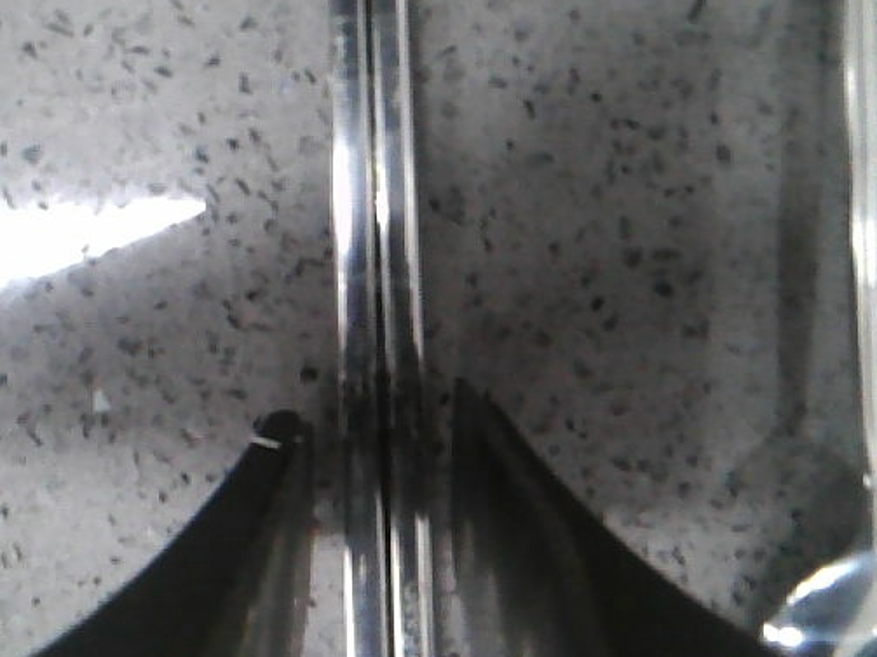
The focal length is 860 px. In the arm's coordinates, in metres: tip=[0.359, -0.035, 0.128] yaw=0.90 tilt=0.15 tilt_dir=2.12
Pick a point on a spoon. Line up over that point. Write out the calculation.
Spoon: pixel (858, 619)
Where the gripper would land: (388, 440)
Gap right in the picture ≈ 0.077 m
Gap up in the picture ≈ -0.037 m
Picture right, in the arm's axes = (cos(yaw), sin(yaw)) = (cos(0.90), sin(0.90)) = (0.622, 0.783)
Picture up, in the arm's axes = (-sin(yaw), cos(yaw)) = (-0.783, 0.622)
Move = gap right × picture right + gap up × picture up = 0.077 × (0.622, 0.783) + (-0.037) × (-0.783, 0.622) = (0.077, 0.037) m
New position = tip + move = (0.359, -0.035) + (0.077, 0.037) = (0.436, 0.002) m
Distance to move = √(0.077² + 0.037²) = 0.085 m
Lined up before the move (within 0.02 m)? 0.085 ≥ 0.02, so no
